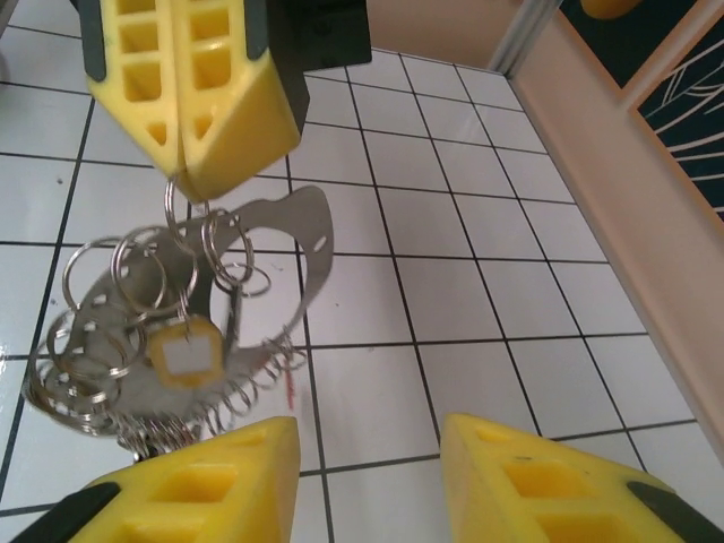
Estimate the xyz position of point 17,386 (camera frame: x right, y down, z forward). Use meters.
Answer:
(-0.234, 0.075, 0.300)

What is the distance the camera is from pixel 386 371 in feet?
1.275

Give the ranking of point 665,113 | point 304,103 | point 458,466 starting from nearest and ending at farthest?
point 458,466 < point 304,103 < point 665,113

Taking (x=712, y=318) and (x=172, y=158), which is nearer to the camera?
(x=172, y=158)

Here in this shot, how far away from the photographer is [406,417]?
1.214 ft

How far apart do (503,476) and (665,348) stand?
565mm

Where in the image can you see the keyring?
[289,225]

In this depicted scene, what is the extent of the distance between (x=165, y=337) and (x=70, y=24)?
0.580m

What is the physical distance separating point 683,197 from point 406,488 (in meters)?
0.467

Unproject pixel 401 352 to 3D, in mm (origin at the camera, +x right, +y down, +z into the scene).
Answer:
(35, 69, 403)

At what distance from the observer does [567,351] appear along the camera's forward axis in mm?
461

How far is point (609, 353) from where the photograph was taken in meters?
0.476

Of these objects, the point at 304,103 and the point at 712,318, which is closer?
the point at 304,103

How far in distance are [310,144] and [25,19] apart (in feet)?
1.145

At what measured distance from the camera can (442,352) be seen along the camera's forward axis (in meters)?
0.416

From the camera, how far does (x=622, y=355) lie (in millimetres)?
480

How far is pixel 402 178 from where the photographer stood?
1.771ft

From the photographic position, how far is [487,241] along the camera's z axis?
0.519 m
